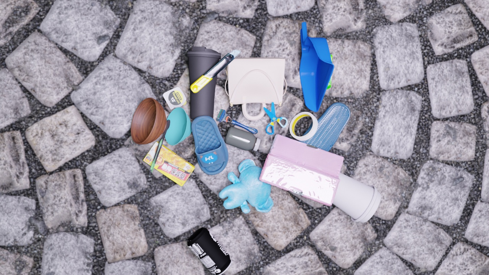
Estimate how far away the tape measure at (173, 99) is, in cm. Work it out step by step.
Edge pixels: (166, 103), (184, 94)
True size across the view ≈ 6.4 cm
Apparent size = √((184 − 166)² + (103 − 94)²) = 20 px
Focal length ≈ 350 px
Distance = focal length × true size / apparent size = 350 × 6.4 / 20 = 112.0 cm
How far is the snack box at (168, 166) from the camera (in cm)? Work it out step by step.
Edge pixels: (149, 150), (188, 177)
True size across the view ≈ 15.5 cm
Apparent size = √((188 − 149)² + (177 − 150)²) = 47 px
Distance = focal length × true size / apparent size = 350 × 15.5 / 47 = 115.4 cm
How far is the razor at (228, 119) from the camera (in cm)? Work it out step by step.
Edge pixels: (217, 116), (257, 130)
True size across the view ≈ 13.9 cm
Apparent size = √((257 − 217)² + (130 − 116)²) = 42 px
Distance = focal length × true size / apparent size = 350 × 13.9 / 42 = 115.8 cm
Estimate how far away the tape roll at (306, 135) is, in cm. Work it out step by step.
Edge pixels: (303, 111), (303, 141)
True size across the view ≈ 9.4 cm
Apparent size = 141 − 111 = 30 px
Distance = focal length × true size / apparent size = 350 × 9.4 / 30 = 109.7 cm
